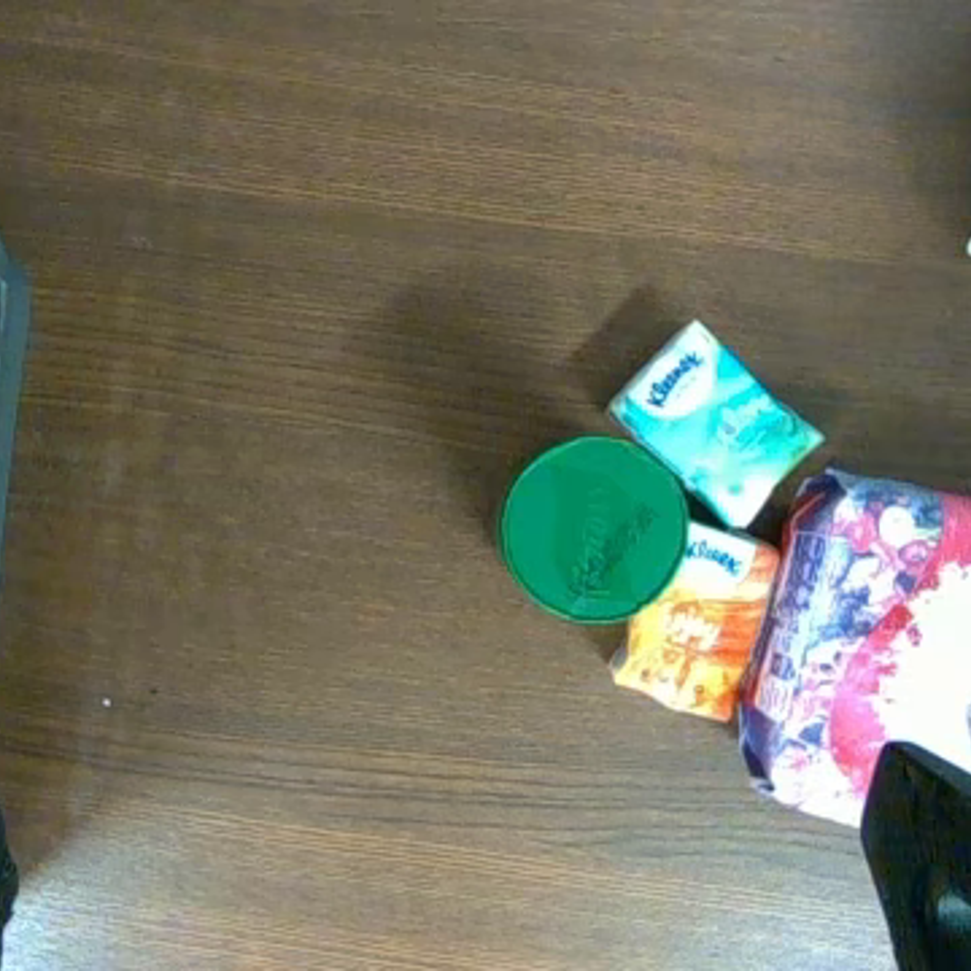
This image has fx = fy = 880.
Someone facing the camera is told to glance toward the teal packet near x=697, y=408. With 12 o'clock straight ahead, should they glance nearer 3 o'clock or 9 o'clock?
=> 9 o'clock.
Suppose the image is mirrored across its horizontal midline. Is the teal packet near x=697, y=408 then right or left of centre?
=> Right.
